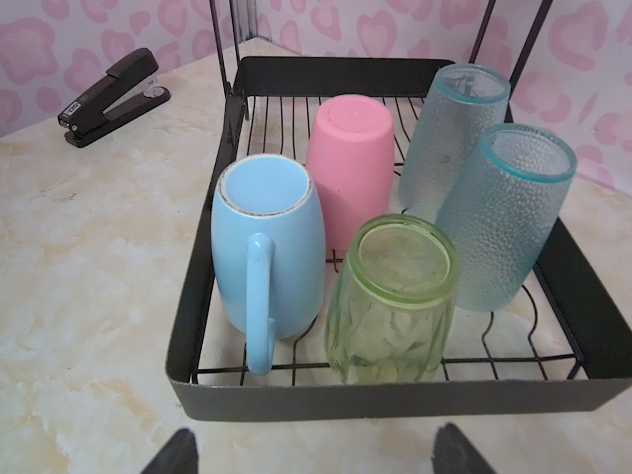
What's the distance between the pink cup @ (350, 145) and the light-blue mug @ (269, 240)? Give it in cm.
9.7
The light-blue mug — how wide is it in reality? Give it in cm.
7.1
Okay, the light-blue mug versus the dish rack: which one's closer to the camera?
light-blue mug
